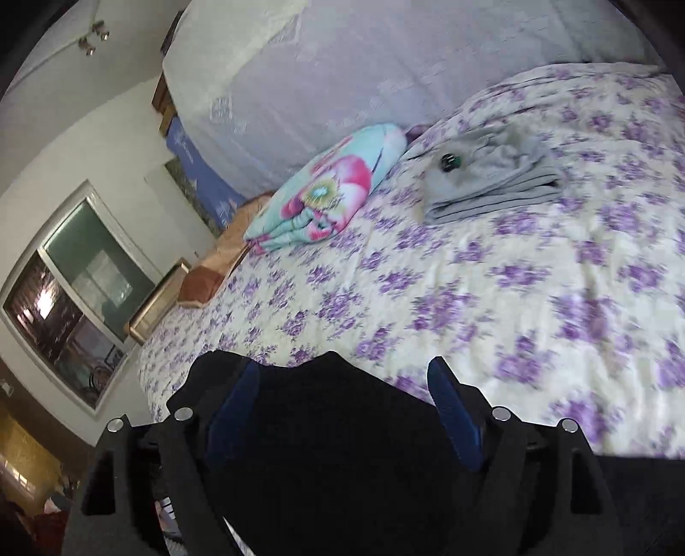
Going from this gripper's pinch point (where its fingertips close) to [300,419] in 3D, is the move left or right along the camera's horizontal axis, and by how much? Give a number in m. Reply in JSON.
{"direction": "left", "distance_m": 0.045}

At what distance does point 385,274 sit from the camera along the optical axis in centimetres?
37.1

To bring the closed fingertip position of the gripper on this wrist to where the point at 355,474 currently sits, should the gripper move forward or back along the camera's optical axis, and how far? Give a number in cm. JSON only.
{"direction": "forward", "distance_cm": 4.1}

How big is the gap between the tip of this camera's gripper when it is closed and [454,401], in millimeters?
60

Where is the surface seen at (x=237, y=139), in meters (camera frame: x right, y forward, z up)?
(-0.457, 0.927, 0.655)

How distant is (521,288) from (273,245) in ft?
2.107

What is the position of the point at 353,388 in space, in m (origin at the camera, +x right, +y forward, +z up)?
(0.009, 0.244, -0.095)

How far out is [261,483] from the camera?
0.630 ft

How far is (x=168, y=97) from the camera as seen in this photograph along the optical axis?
3.706 ft

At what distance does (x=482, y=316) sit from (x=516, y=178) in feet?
0.772

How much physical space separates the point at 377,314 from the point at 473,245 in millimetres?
153

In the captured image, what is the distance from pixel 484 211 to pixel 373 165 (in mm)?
343

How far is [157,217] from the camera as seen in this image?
57.17 inches

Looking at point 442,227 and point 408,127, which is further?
point 408,127

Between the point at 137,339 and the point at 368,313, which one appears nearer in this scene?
the point at 368,313

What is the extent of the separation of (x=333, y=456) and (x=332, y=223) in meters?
0.438

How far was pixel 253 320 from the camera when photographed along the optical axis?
1.584 ft

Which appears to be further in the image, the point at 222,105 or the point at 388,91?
the point at 222,105

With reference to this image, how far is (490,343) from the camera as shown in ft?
0.662

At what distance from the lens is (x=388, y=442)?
0.597 ft

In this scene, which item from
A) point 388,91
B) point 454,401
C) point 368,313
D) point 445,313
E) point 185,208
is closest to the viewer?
point 454,401

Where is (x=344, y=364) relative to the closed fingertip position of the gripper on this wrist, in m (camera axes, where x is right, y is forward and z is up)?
(-0.001, 0.148, -0.042)

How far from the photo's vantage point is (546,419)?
5.04 inches

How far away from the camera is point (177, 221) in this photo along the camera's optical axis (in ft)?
5.155

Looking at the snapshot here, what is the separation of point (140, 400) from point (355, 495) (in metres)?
1.761

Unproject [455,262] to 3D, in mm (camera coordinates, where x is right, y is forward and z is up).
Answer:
(137, 304, 36)

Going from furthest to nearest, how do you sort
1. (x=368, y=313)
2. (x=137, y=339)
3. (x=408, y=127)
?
(x=137, y=339) → (x=408, y=127) → (x=368, y=313)
